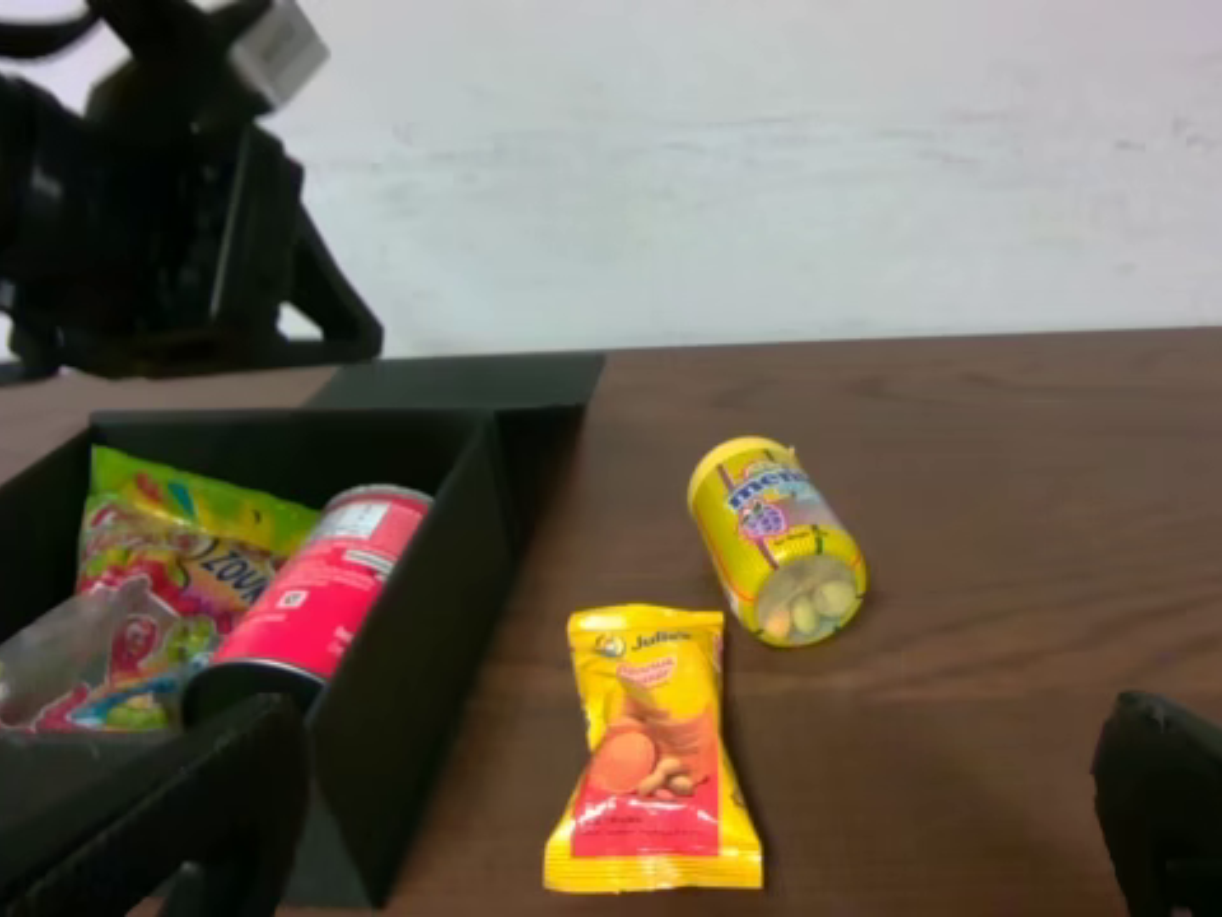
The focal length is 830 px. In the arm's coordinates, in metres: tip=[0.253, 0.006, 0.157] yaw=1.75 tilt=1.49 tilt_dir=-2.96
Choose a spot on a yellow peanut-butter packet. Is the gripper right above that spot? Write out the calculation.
Yellow peanut-butter packet: pixel (655, 831)
Going straight down, the gripper lands: below the image
Gap right in the image ≈ -0.023 m
Gap up in the image ≈ 0.097 m
Image right, in the arm's axes = (cos(yaw), sin(yaw)) = (cos(1.75), sin(1.75)) = (-0.178, 0.984)
Image up, in the arm's axes = (-sin(yaw), cos(yaw)) = (-0.984, -0.178)
Move = gap right × image right + gap up × image up = -0.023 × (-0.178, 0.984) + 0.097 × (-0.984, -0.178) = (-0.091, -0.040) m
Goal = tip + move = (0.253, 0.006) + (-0.091, -0.040) = (0.162, -0.034) m
Distance to move = √((-0.091)² + (-0.040)²) = 0.099 m
Lined up (within 0.02 m)? 0.099 ≥ 0.02, so no
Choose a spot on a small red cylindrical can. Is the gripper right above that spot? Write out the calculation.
Small red cylindrical can: pixel (281, 650)
Going straight down, the gripper lands: below the image
Gap right in the image ≈ -0.137 m
Gap up in the image ≈ 0.129 m
Image right, in the arm's axes = (cos(yaw), sin(yaw)) = (cos(1.75), sin(1.75)) = (-0.178, 0.984)
Image up, in the arm's axes = (-sin(yaw), cos(yaw)) = (-0.984, -0.178)
Move = gap right × image right + gap up × image up = -0.137 × (-0.178, 0.984) + 0.129 × (-0.984, -0.178) = (-0.103, -0.158) m
Goal = tip + move = (0.253, 0.006) + (-0.103, -0.158) = (0.150, -0.152) m
Distance to move = √((-0.103)² + (-0.158)²) = 0.189 m
Lined up (within 0.02 m)? 0.189 ≥ 0.02, so no
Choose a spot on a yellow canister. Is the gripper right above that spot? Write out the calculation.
Yellow canister: pixel (785, 551)
Going straight down, the gripper lands: below the image
Gap right in the image ≈ 0.025 m
Gap up in the image ≈ 0.190 m
Image right, in the arm's axes = (cos(yaw), sin(yaw)) = (cos(1.75), sin(1.75)) = (-0.178, 0.984)
Image up, in the arm's axes = (-sin(yaw), cos(yaw)) = (-0.984, -0.178)
Move = gap right × image right + gap up × image up = 0.025 × (-0.178, 0.984) + 0.190 × (-0.984, -0.178) = (-0.191, -0.009) m
Goal = tip + move = (0.253, 0.006) + (-0.191, -0.009) = (0.062, -0.003) m
Distance to move = √((-0.191)² + (-0.009)²) = 0.191 m
Lined up (within 0.02 m)? 0.191 ≥ 0.02, so no
